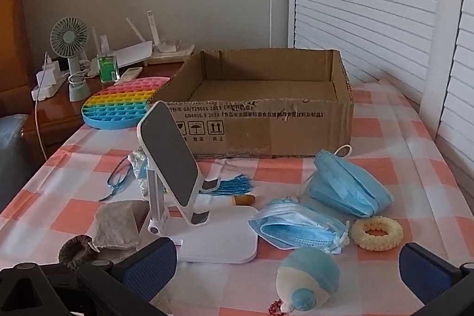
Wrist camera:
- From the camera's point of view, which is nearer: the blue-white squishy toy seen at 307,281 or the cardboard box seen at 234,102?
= blue-white squishy toy
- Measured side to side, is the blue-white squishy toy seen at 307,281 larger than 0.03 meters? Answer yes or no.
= yes
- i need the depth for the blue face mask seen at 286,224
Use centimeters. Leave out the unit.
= 30
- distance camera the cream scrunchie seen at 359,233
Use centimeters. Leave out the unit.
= 31
